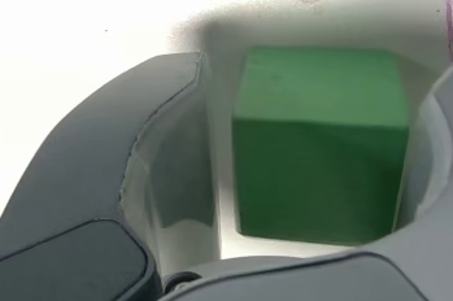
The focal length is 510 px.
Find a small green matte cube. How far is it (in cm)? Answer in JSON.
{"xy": [316, 143], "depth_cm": 11.3}
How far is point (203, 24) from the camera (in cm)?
15.2
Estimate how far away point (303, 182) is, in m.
0.118
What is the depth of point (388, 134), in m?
0.109
